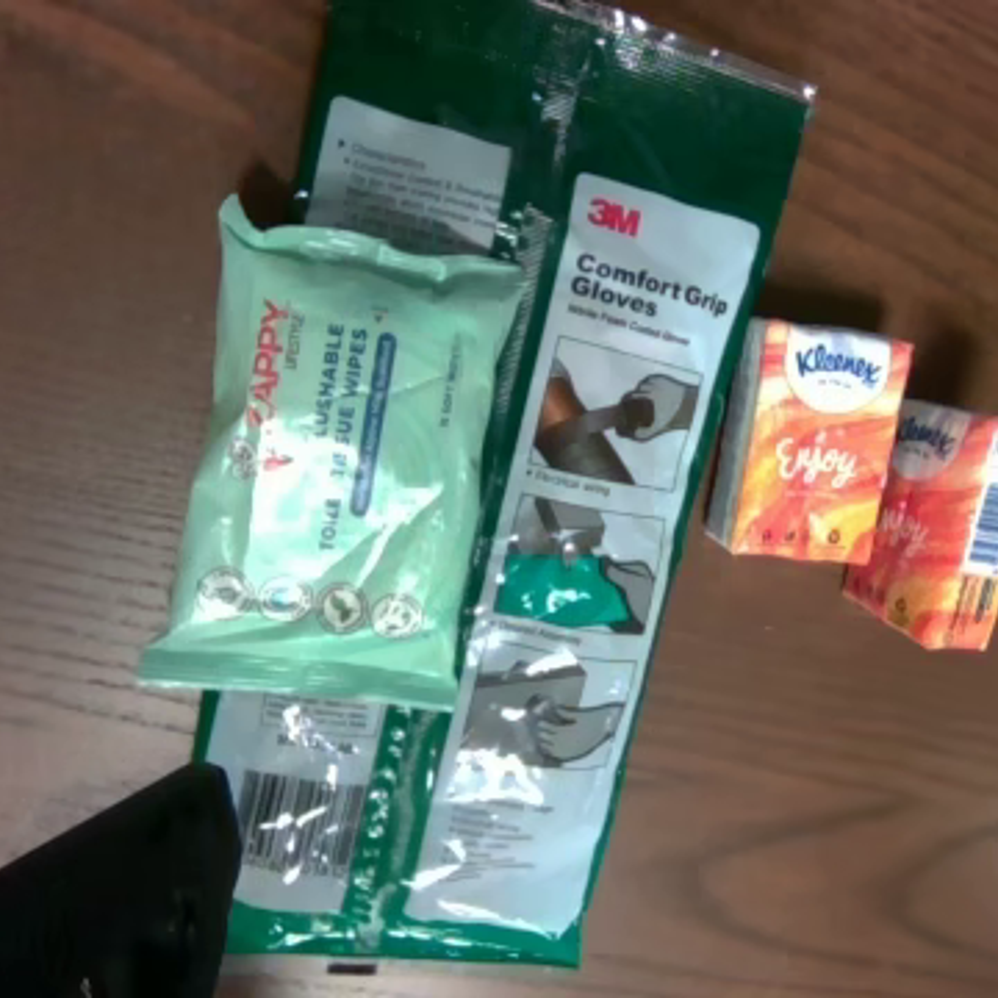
### Suppose the barcode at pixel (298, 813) leans over sideways onto the long dark green glove pack at pixel (539, 137). Which side of the barcode should be propped, right or left, camera's view?
a) right b) left
a

### Mirror the photo across its vertical centre line. From the light green wipes pack at pixel (361, 328), which way is the long dark green glove pack at pixel (539, 137) now, left or right?
a) right b) left
b

### As a diptych made by cutting this image in two, which panel shows the barcode, right or left?
a) right b) left
b

### In the camera image, if the gripper moves a little to the left, is it moving toward or away from the light green wipes pack at pixel (361, 328)?
a) toward b) away from
a

